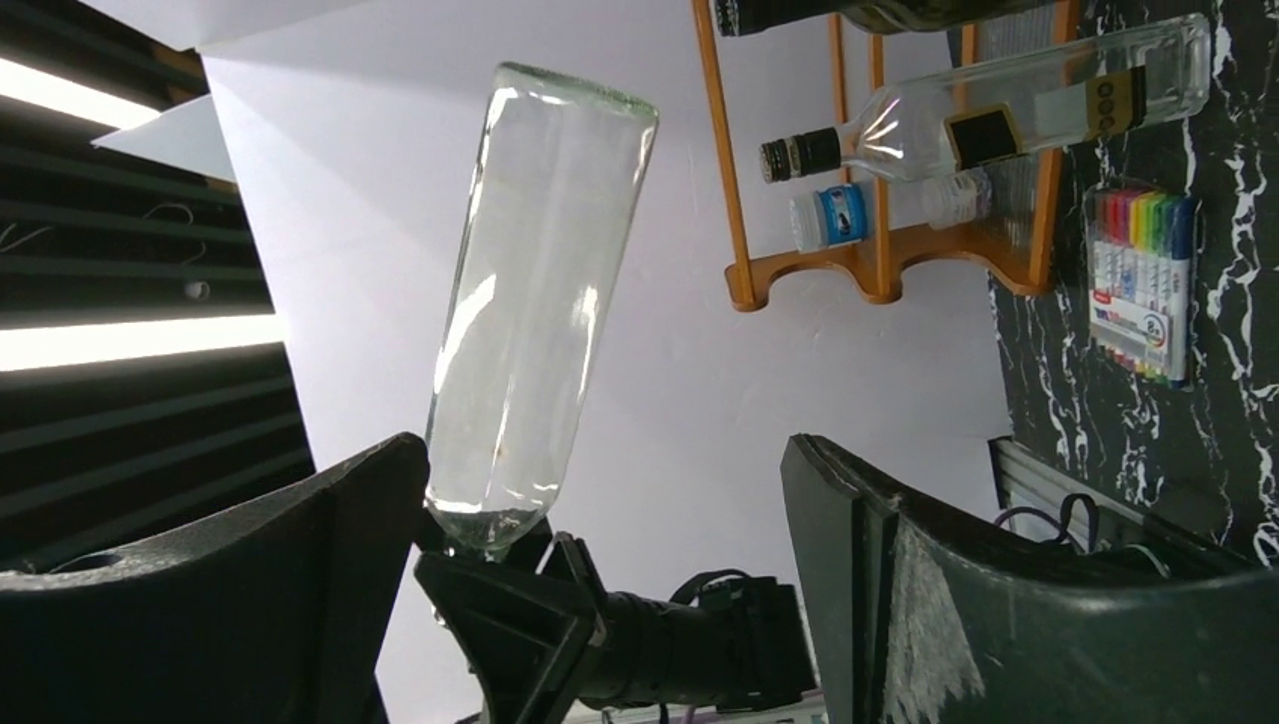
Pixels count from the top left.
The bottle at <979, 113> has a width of 2.5 inches.
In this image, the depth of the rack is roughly 27.6 inches.
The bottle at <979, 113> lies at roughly 16.4 inches from the camera.
